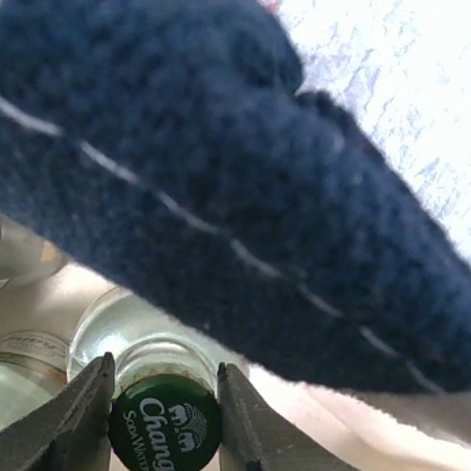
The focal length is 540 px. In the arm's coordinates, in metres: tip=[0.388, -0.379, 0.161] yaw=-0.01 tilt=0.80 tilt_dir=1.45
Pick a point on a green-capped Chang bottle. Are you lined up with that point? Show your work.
Green-capped Chang bottle: at (167, 427)
Spot straight below the gripper: (169, 372)
Gap right in the picture: about -0.002 m
Gap up in the picture: about -0.008 m
Picture right, in the arm's axes = (cos(yaw), sin(yaw)) = (cos(-0.01), sin(-0.01)) = (1.000, -0.010)
Picture up, in the arm's axes = (-sin(yaw), cos(yaw)) = (0.010, 1.000)
Move = gap right * picture right + gap up * picture up = -0.002 * (1.000, -0.010) + (-0.008) * (0.010, 1.000) = (-0.002, -0.008) m
Target = tip + move = (0.388, -0.379) + (-0.002, -0.008) = (0.386, -0.387) m
Distance to move = sqrt((-0.002)^2 + (-0.008)^2) = 0.008 m
Lined up (within 0.02 m)? 0.008 < 0.02, so yes
